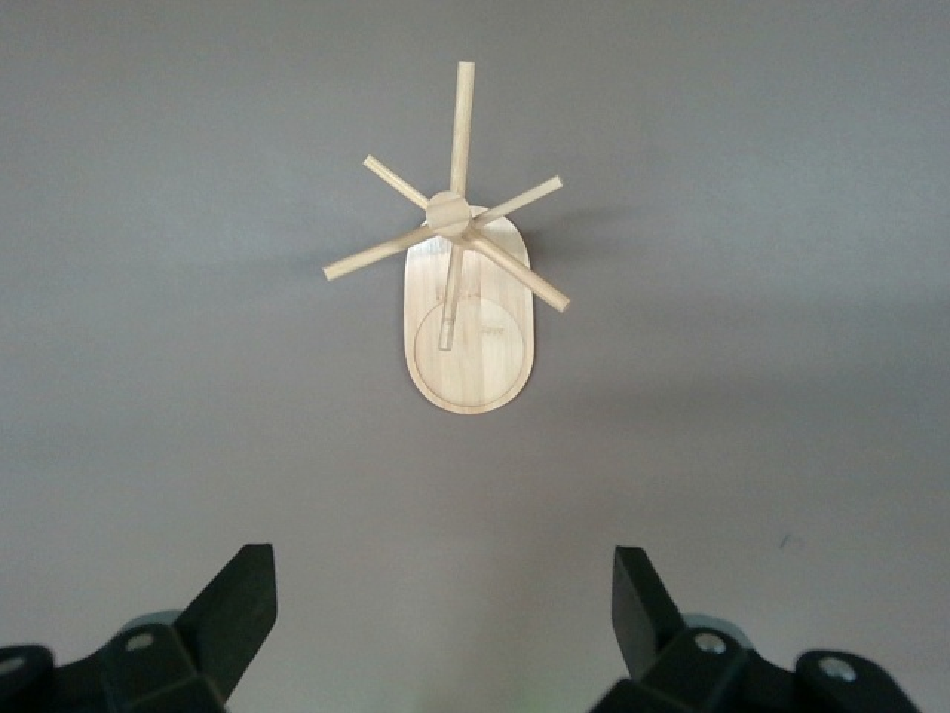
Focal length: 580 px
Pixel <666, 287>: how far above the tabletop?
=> It's 0.0 centimetres up.
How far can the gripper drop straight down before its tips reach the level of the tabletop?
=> The drop is 46.0 centimetres.
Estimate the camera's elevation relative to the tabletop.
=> It's 61.1 centimetres up.
